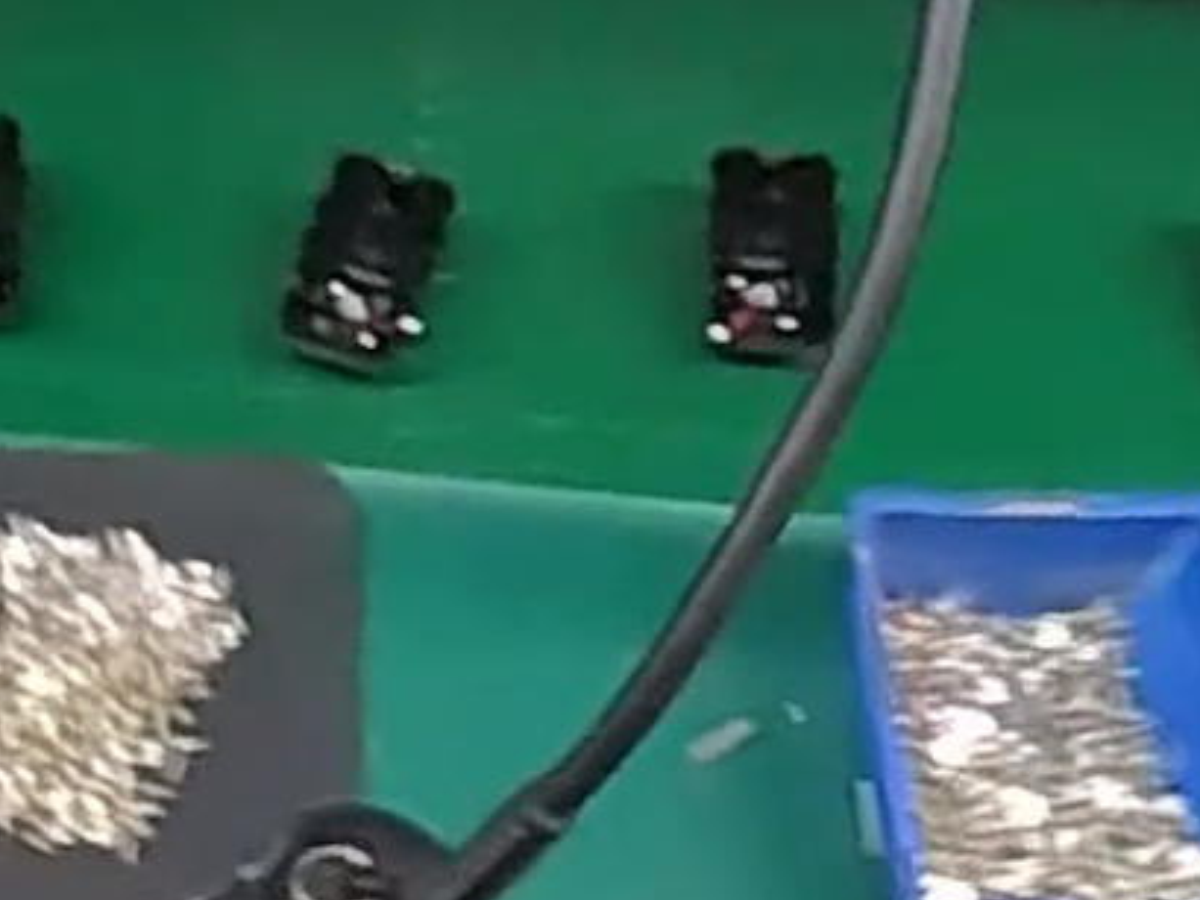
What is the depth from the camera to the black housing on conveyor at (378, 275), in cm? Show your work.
Edge pixels: (397, 167), (339, 368)
Physical span across the line of sight ≈ 6.9 cm
Span in pixels = √((397 - 339)² + (368 - 167)²) = 209 px
Focal length ≈ 2030 px
Depth = focal length × physical span / span in pixels = 2030 × 6.9 / 209 = 67.0 cm
